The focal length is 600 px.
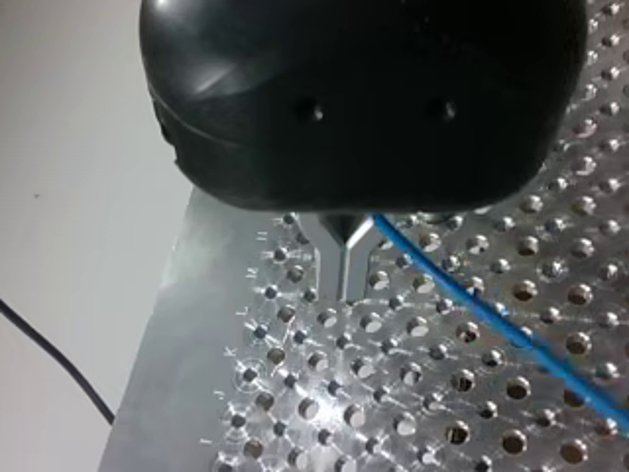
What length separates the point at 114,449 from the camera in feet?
0.87

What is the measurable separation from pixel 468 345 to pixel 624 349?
0.06 m

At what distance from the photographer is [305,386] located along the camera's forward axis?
10.02 inches

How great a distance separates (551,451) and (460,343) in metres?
0.05

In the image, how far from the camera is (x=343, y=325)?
26.3 cm

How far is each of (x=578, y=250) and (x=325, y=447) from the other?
5.14 inches

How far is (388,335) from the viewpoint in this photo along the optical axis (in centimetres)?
25.5

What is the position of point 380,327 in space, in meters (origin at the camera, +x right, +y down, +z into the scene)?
(0.028, 0.039, 0.258)

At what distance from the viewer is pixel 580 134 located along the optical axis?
0.27 m

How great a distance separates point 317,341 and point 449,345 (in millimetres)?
56

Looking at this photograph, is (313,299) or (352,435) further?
(313,299)

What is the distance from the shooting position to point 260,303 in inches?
11.01

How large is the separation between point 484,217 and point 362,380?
0.09 meters

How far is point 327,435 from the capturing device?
24.2 cm

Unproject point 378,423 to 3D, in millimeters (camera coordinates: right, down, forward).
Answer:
(25, 75, 239)

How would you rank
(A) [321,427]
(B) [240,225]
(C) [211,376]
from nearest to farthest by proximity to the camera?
(A) [321,427], (C) [211,376], (B) [240,225]

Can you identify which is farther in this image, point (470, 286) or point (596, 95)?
point (596, 95)

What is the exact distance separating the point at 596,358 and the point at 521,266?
4.5 cm

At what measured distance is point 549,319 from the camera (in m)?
0.24

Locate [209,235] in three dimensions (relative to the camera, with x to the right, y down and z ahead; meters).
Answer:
(-0.055, -0.001, 0.308)

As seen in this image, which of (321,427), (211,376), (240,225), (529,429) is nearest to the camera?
(529,429)

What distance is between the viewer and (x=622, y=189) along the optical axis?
0.25 m
